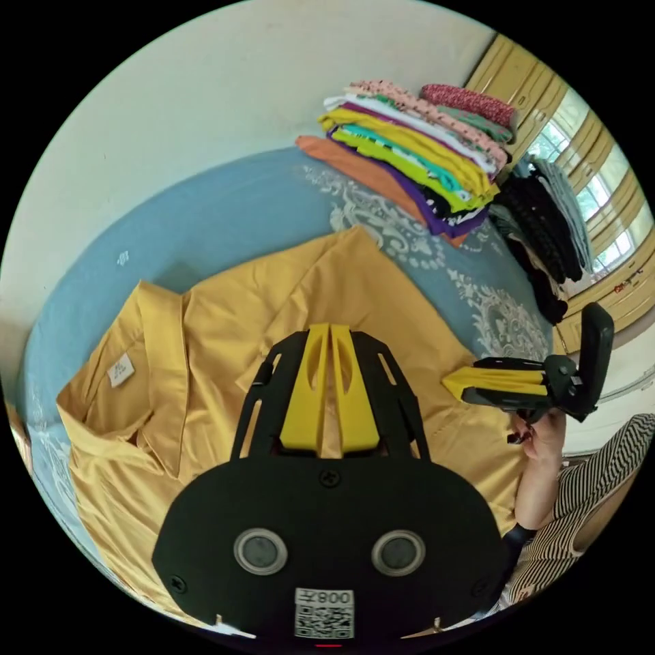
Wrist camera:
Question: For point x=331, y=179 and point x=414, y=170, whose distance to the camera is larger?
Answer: point x=331, y=179

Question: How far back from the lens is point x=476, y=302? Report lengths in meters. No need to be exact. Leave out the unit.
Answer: 0.39

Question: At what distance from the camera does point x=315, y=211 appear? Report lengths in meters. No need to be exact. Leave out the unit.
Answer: 0.36

